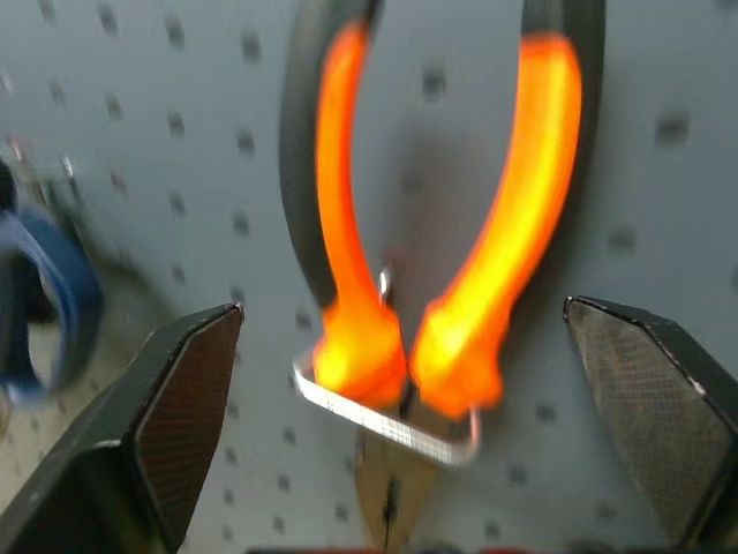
Input: Of the surface at 166,500 and the surface at 225,311, is the latter farther from the camera? Answer yes or no.
Output: Yes.
Input: Please determine whether the surface at 210,451 is closer to the camera than the surface at 559,534. Answer yes or no.
Output: Yes.
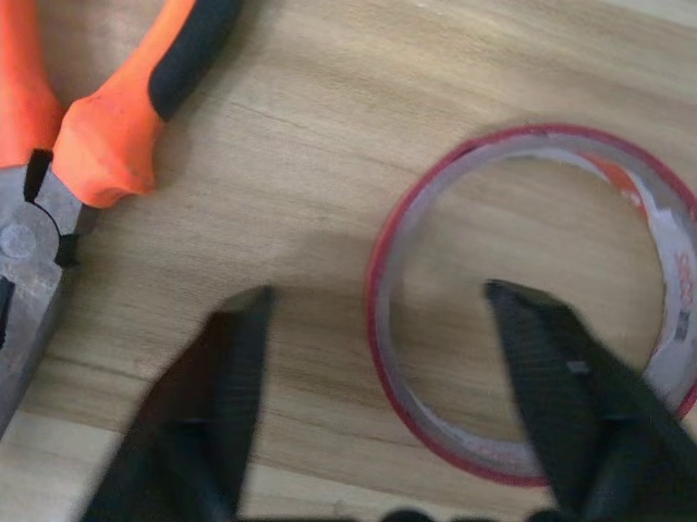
Input: Of the surface at 459,253 and the surface at 169,380, is the latter farther from the camera? Answer yes or no.
Output: No.
